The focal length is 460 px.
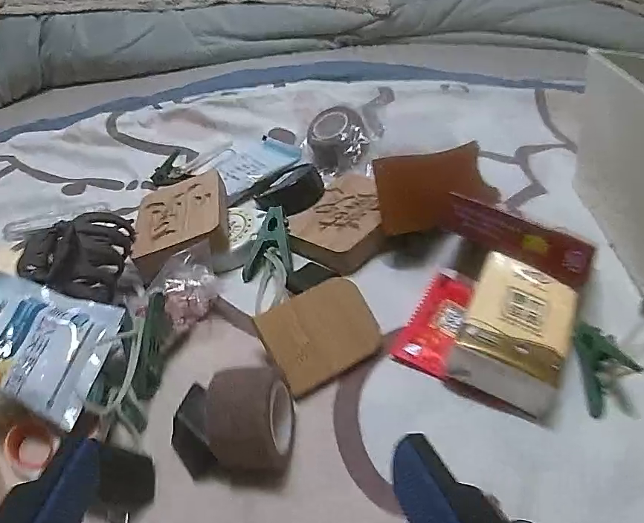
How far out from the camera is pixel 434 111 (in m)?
0.391

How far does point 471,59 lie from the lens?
60.4cm

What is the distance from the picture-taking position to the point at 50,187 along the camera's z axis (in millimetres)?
381

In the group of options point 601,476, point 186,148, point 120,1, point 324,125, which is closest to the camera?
point 601,476

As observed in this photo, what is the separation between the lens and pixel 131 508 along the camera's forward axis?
0.163 m

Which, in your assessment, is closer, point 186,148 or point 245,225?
point 245,225

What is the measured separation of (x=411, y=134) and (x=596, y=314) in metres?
0.208

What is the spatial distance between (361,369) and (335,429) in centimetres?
3.5

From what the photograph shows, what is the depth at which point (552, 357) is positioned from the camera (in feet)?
0.599

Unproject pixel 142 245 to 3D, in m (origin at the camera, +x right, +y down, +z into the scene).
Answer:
(-0.110, -0.011, 0.269)

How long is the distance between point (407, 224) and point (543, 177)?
0.520 ft

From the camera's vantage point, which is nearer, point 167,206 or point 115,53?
point 167,206

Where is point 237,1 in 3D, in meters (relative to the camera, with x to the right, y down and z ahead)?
(-0.117, -0.422, 0.646)

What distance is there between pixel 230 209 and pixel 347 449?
186 mm

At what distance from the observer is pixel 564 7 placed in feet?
2.035

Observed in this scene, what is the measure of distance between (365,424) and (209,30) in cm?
66.1

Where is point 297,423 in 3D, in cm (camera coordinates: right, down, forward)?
(-1.0, 7.2, 19.6)

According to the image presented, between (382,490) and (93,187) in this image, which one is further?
(93,187)

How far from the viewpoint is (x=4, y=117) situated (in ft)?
1.993

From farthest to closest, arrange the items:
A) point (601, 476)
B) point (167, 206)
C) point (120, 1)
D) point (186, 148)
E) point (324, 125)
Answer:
1. point (120, 1)
2. point (186, 148)
3. point (324, 125)
4. point (167, 206)
5. point (601, 476)

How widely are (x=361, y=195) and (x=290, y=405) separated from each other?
159 mm

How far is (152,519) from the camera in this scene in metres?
0.159

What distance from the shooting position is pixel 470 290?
247mm
